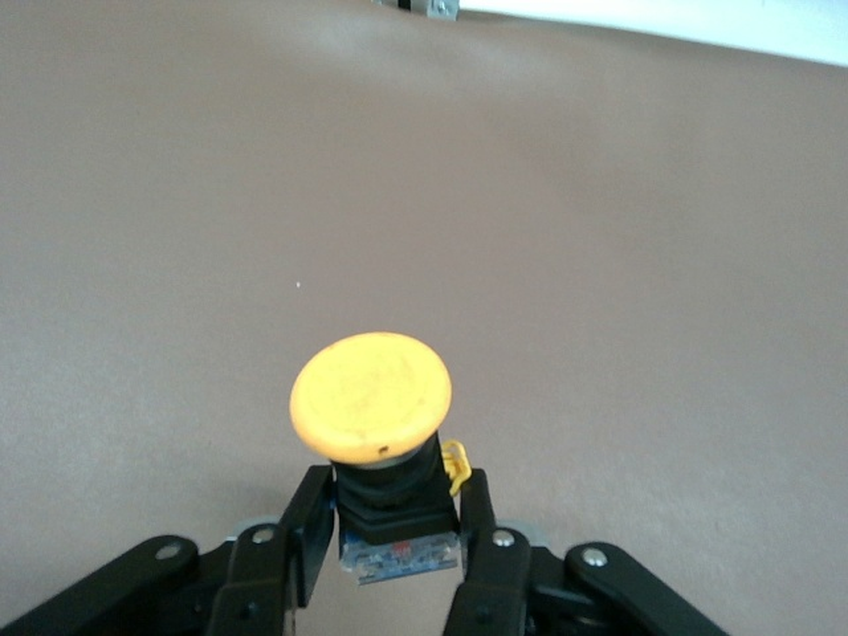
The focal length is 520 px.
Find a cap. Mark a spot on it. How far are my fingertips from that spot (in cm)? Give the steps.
Where the fingertips would meet: pixel (395, 517), depth ≈ 16.4 cm
Cap: pixel (371, 394), depth ≈ 12.0 cm
Ahead = object depth - fingertip depth = 12.0 - 16.4 = -4.4 cm
Right of the fingertips ≈ -0.3 cm
Down from the fingertips ≈ -4.6 cm
Distance = √(ahead² + right² + down²) = √((-4.4)² + (-0.3)² + (-4.6)²) = 6.4 cm
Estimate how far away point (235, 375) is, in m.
0.290
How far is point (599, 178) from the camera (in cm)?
36.2
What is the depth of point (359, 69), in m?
0.389
